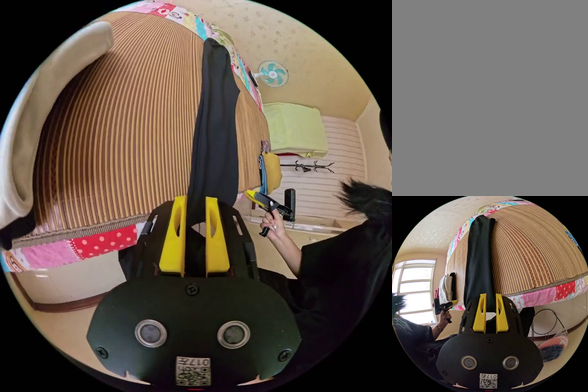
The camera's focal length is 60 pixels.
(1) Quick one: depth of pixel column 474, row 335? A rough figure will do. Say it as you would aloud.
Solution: two inches
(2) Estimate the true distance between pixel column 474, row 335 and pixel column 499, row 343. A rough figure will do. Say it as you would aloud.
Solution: one inch
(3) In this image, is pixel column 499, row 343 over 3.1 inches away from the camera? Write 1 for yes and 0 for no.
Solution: 0
